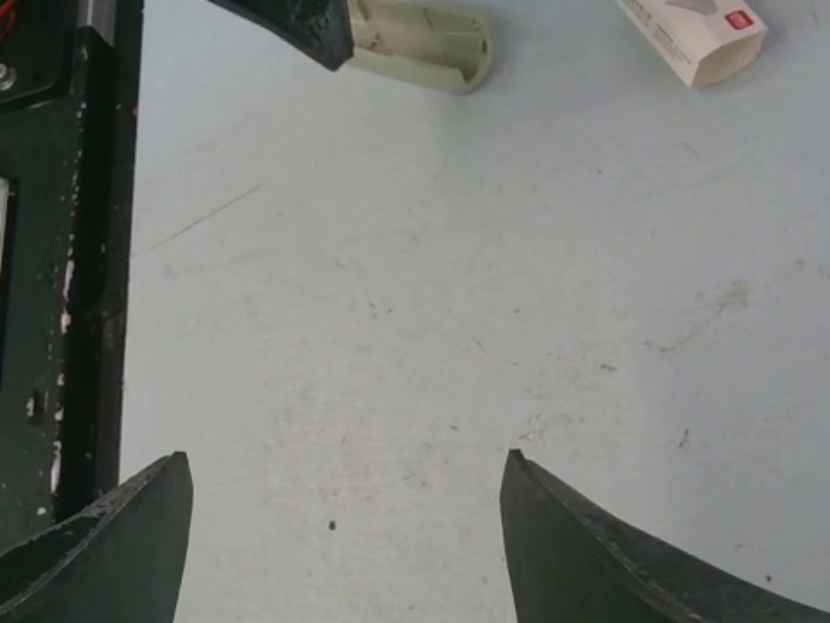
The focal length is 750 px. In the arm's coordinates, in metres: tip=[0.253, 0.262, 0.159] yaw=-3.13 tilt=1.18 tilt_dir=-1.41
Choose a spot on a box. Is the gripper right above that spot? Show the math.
Box: pixel (689, 12)
Spot straight below the gripper: (475, 529)
Offset right in the image ≈ 0.094 m
Offset up in the image ≈ 0.187 m
Image right, in the arm's axes = (cos(yaw), sin(yaw)) = (cos(-3.13), sin(-3.13)) = (-1.000, -0.012)
Image up, in the arm's axes = (-sin(yaw), cos(yaw)) = (0.012, -1.000)
Move = offset right × image right + offset up × image up = 0.094 × (-1.000, -0.012) + 0.187 × (0.012, -1.000) = (-0.092, -0.188) m
New position = tip + move = (0.253, 0.262) + (-0.092, -0.188) = (0.161, 0.074) m
Distance to move = √((-0.092)² + (-0.188)²) = 0.209 m
Lined up (within 0.02 m)? 0.209 ≥ 0.02, so no
